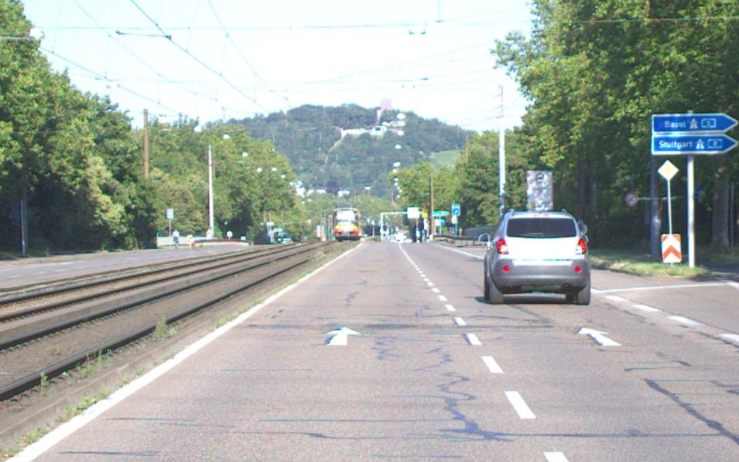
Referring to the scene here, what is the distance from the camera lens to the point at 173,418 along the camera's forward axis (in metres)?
19.5

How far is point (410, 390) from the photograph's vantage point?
22.7 meters

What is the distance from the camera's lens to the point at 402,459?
16297 mm

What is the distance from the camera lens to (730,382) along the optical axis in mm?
24241

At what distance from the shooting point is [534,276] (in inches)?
1776

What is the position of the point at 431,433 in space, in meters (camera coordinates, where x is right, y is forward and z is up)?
(0.45, 18.31, -1.44)

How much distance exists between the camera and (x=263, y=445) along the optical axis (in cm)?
1729

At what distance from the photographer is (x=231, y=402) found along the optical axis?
2123 centimetres

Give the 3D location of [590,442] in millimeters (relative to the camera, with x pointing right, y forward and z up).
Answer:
(1525, 17628, -1449)

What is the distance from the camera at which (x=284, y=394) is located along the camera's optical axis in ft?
73.1

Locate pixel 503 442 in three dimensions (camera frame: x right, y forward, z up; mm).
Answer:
(924, 17595, -1444)

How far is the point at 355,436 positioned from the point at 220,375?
7039mm

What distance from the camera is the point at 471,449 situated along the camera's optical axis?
16941 mm
